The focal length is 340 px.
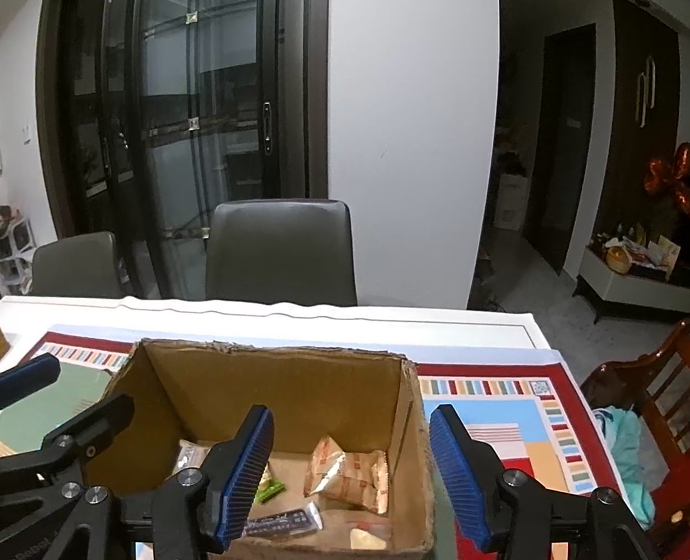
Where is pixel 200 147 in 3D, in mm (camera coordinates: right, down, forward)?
(-612, -579, 1281)

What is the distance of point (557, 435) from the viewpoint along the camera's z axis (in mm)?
323

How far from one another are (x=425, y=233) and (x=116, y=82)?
5.305 feet

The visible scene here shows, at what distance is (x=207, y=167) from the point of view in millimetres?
1325

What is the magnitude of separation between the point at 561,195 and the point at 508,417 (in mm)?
2679

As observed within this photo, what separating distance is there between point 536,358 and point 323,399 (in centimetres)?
36.5

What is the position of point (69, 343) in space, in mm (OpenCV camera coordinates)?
(-528, 102, 480)

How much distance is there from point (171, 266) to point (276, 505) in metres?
1.595

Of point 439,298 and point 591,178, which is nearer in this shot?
point 439,298

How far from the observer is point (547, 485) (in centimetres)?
26.4

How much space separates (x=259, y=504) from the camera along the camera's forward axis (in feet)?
0.854

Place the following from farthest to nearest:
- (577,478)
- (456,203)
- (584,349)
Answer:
(584,349), (456,203), (577,478)

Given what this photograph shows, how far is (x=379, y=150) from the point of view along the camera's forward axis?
3.710 ft

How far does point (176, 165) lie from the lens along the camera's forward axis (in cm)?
132.6

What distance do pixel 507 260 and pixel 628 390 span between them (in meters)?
2.203

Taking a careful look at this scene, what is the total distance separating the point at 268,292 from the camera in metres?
0.828

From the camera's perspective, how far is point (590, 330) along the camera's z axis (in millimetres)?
1694

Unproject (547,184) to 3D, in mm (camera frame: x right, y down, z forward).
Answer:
(1810, -911, 2591)

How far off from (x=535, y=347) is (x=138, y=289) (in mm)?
1875

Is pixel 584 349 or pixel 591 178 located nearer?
pixel 584 349

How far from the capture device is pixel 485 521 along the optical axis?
58 mm

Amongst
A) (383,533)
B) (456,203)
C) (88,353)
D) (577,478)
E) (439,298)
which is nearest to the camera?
(383,533)

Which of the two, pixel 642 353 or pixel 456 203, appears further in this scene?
pixel 642 353
